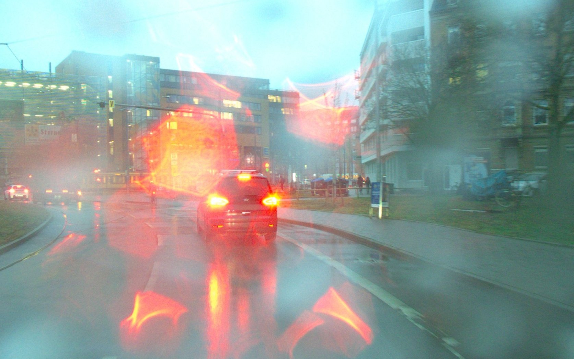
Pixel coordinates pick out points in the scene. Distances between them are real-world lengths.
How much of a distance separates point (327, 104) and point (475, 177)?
27.1 feet

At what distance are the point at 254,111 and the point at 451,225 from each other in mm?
6840

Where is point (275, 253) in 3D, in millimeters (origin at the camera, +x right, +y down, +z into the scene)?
(-282, 1677, 13237)

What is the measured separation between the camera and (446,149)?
52287 millimetres

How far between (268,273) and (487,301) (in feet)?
21.5

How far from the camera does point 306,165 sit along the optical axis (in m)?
13.5

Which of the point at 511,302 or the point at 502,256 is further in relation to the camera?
the point at 502,256

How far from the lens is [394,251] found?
40.5 feet

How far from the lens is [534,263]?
31.0ft

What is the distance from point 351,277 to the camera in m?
9.40

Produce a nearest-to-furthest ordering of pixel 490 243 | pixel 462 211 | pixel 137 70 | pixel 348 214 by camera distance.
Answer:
pixel 490 243 → pixel 462 211 → pixel 348 214 → pixel 137 70

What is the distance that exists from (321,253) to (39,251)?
257 inches

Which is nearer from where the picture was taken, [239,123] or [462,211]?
[239,123]

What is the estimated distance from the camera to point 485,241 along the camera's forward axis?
41.4ft

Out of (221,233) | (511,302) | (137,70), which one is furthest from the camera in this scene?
(137,70)

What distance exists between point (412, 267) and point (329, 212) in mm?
14305

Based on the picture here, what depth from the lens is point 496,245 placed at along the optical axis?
38.9 ft

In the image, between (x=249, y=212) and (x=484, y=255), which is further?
(x=249, y=212)

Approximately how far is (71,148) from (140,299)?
207 feet

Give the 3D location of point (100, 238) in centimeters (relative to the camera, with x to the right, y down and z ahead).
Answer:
(-2246, 680, 6655)

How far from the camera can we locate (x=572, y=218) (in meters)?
15.4

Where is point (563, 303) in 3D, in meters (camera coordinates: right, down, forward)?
(3.43, 1.46, 6.87)

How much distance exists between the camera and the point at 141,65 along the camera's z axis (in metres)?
30.8
